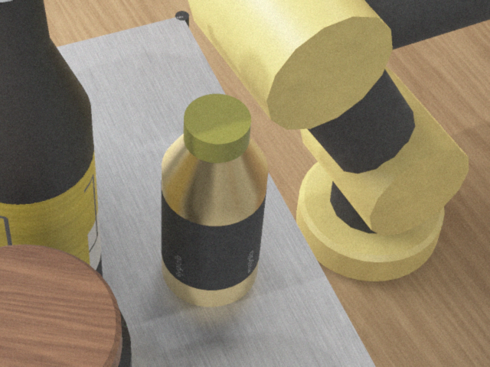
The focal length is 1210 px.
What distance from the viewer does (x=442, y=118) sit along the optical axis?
3.614ft

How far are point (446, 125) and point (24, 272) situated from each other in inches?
27.09

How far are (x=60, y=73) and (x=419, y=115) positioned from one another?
1.583ft

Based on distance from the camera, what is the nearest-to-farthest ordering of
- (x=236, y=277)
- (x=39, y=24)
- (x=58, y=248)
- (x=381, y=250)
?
(x=39, y=24) → (x=58, y=248) → (x=236, y=277) → (x=381, y=250)

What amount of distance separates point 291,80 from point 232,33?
0.164 ft

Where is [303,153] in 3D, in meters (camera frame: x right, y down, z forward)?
(0.052, -0.027, 1.067)

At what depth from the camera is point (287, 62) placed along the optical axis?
71.0cm

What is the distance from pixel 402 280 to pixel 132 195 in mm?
391

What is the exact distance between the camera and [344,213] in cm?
97.0

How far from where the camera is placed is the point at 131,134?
679mm

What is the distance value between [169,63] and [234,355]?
201mm

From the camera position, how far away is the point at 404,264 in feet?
3.186

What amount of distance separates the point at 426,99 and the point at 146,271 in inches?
21.80

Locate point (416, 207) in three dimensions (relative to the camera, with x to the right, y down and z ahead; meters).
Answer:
(0.132, 0.019, 0.932)

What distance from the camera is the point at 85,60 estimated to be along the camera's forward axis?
0.713 metres

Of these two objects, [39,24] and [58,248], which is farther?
[58,248]

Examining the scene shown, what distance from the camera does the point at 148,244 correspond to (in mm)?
632

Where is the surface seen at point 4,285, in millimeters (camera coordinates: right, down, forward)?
(-93, 39, 465)

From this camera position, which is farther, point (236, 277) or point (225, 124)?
point (236, 277)

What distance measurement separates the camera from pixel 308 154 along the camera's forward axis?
106.6cm

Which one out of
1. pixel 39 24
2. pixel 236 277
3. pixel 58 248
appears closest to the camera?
pixel 39 24

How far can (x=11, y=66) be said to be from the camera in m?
0.457

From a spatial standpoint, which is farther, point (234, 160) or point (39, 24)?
point (234, 160)
